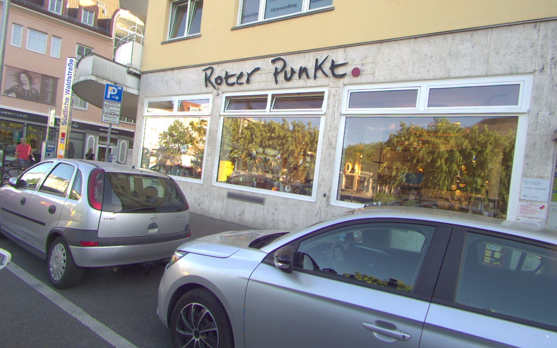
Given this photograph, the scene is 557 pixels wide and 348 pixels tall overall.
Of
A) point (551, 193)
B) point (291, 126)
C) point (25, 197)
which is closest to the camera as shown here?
point (25, 197)

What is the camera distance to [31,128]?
77.7 ft

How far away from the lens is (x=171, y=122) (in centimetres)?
1110

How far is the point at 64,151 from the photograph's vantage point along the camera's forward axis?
15502 millimetres

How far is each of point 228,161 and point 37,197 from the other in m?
5.34

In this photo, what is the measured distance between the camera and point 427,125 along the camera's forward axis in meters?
6.13

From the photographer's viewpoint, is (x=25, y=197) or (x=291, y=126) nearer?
(x=25, y=197)

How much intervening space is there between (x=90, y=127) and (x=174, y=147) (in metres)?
17.4

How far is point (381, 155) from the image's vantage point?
11.4 meters

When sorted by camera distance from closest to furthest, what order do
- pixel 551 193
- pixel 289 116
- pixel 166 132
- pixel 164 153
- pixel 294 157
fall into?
pixel 551 193 < pixel 289 116 < pixel 164 153 < pixel 166 132 < pixel 294 157

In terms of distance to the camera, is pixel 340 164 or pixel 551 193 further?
pixel 340 164

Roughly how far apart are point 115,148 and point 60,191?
24.7 meters

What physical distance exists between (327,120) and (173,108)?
23.9 ft

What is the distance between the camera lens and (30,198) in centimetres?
375

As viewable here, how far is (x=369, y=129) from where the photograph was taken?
11.4 meters

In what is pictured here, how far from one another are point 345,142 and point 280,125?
8.44 metres

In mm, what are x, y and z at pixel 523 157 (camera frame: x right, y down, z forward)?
(4090, -394, 4802)

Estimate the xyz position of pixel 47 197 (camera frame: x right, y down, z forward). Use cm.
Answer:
(-289, 19, 357)

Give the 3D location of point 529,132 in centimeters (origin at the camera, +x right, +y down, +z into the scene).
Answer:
(415, -80, 476)

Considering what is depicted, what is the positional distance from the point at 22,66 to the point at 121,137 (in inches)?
309

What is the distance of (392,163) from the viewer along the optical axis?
1877 cm

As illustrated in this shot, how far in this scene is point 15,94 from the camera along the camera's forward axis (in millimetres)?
20978
